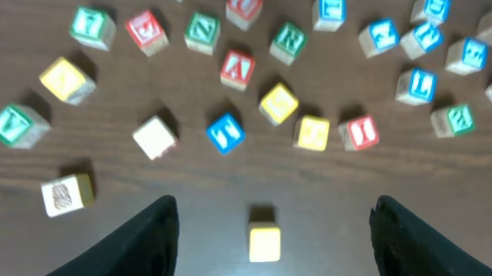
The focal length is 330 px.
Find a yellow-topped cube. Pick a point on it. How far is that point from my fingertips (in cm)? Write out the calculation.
Where the fingertips would meet: at (269, 215), depth ~ 9.5 cm
Yellow-topped cube: at (277, 105), depth ~ 34.1 cm
Ahead = object depth - fingertip depth = 34.1 - 9.5 = 24.6 cm
Right of the fingertips ~ 0.7 cm
Down from the fingertips ~ -3.0 cm
Total distance = sqrt(ahead**2 + right**2 + down**2) = sqrt(24.6**2 + 0.7**2 + (-3.0)**2) = 24.8 cm
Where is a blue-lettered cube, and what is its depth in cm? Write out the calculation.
Location: (225, 132)
Edge pixels: (216, 121), (235, 146)
Apparent size = sqrt((235 - 216)**2 + (146 - 121)**2) = 31 px
Actual size ~ 3.1 cm
Distance = focal length * actual size / apparent size = 330 * 3.1 / 31 = 33.0 cm
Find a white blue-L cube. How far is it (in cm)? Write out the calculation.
Location: (328, 7)
Edge pixels: (312, 11), (345, 11)
Apparent size = 345 - 312 = 33 px
Actual size ~ 3.7 cm
Distance = focal length * actual size / apparent size = 330 * 3.7 / 33 = 37.0 cm
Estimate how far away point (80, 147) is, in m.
0.334
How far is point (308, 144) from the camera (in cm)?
34.1
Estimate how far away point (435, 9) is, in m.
0.387
